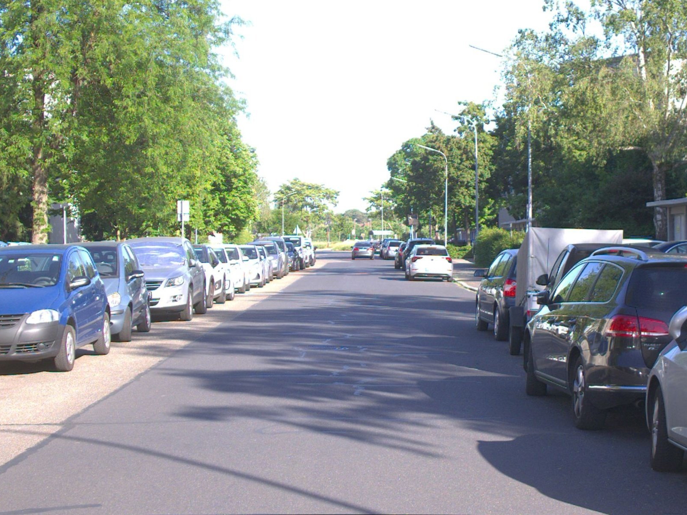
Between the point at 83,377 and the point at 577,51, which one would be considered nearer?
the point at 83,377

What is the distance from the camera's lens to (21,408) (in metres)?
13.8

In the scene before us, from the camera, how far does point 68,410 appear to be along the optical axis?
13.5m

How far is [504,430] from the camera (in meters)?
12.0

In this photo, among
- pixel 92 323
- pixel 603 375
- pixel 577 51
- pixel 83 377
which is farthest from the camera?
pixel 577 51

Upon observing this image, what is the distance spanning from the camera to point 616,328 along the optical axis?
11430 mm

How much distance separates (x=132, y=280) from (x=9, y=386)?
269 inches

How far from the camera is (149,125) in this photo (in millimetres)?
52918

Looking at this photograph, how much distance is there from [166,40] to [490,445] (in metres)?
42.2

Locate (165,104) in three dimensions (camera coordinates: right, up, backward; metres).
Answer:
(-6.49, 5.57, -53.70)

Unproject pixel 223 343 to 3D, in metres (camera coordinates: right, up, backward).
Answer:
(-1.77, -1.26, -21.60)

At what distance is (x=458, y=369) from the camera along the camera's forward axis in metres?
17.4

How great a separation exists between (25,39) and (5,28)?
3.56 ft

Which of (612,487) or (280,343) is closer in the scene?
(612,487)

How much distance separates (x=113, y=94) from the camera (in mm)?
60350

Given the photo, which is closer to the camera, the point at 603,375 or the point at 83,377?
the point at 603,375

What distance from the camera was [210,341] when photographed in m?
21.9

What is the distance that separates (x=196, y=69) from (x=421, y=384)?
38.0 m

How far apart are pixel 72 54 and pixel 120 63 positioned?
2.73 meters

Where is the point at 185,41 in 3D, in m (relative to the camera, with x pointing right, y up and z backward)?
(-5.67, 7.72, -52.81)

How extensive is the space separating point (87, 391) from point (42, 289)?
9.64ft

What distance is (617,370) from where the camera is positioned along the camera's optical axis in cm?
1135

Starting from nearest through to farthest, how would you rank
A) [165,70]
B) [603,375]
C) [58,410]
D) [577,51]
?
[603,375] < [58,410] < [165,70] < [577,51]
